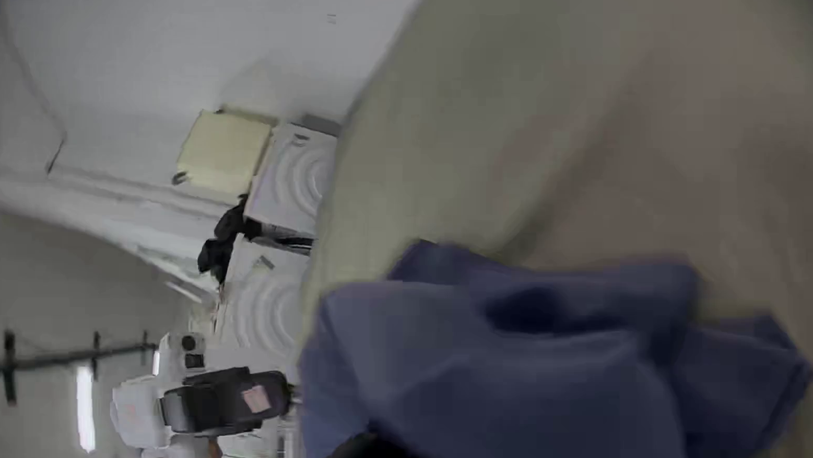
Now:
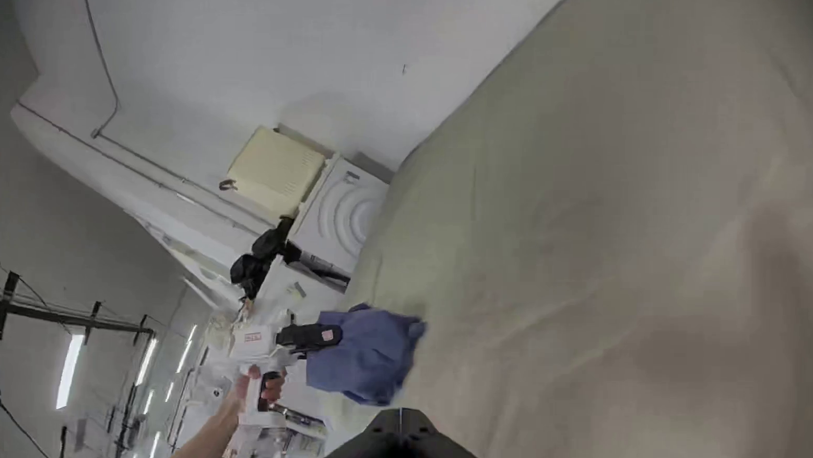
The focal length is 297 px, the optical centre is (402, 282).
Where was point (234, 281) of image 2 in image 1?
[203, 270]
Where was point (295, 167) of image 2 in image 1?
[243, 144]
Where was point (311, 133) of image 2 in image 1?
[252, 106]
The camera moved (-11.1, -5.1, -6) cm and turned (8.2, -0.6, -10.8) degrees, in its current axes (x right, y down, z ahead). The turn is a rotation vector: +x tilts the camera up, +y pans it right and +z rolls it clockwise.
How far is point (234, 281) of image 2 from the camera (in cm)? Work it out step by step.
Same point in image 1: (203, 270)
Lens distortion: too large to triangulate
Depth ≈ 125.1 cm
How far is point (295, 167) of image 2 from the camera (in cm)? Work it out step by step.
Same point in image 1: (243, 144)
Lens distortion: too large to triangulate
Depth ≈ 147.8 cm
